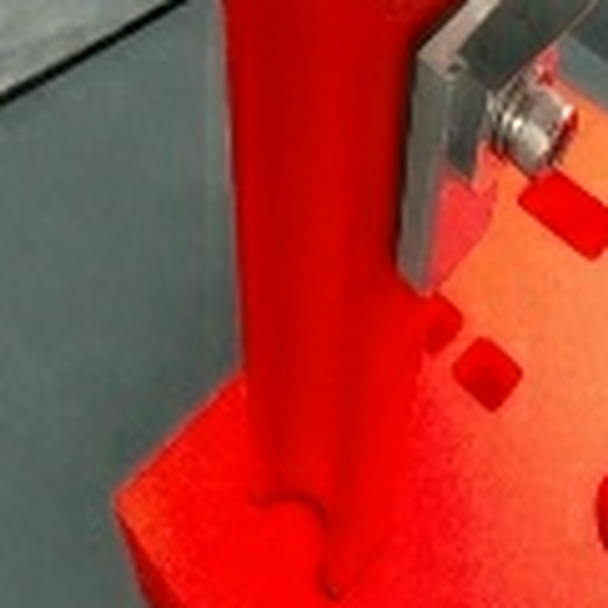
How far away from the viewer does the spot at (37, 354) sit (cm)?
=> Close to 33 cm.
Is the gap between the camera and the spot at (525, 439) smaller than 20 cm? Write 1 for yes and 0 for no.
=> 0
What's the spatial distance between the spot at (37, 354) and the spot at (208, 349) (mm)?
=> Straight line: 73 mm.
